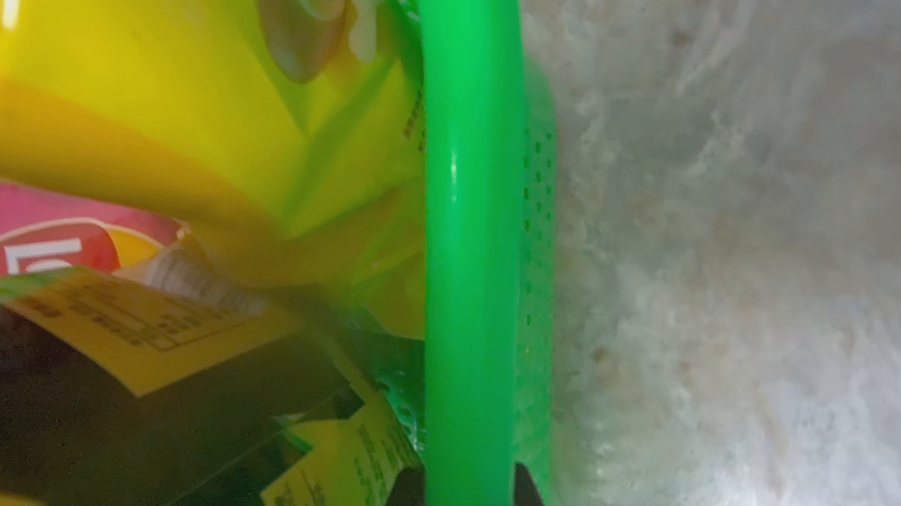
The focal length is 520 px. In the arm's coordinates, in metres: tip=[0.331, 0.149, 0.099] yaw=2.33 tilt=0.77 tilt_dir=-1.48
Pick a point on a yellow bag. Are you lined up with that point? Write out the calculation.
Yellow bag: at (116, 22)
Spot straight below the gripper: (627, 360)
Error right in the picture ≈ -0.012 m
Error up in the picture ≈ 0.069 m
Picture right, in the arm's axes = (cos(yaw), sin(yaw)) = (cos(2.33), sin(2.33)) = (-0.688, 0.725)
Picture up, in the arm's axes = (-sin(yaw), cos(yaw)) = (-0.725, -0.688)
Move = error right × picture right + error up × picture up = -0.012 × (-0.688, 0.725) + 0.069 × (-0.725, -0.688) = (-0.042, -0.056) m
Target = tip + move = (0.331, 0.149) + (-0.042, -0.056) = (0.289, 0.093) m
Length of the move = √((-0.042)² + (-0.056)²) = 0.070 m
Lined up (within 0.02 m)? 0.070 ≥ 0.02, so no
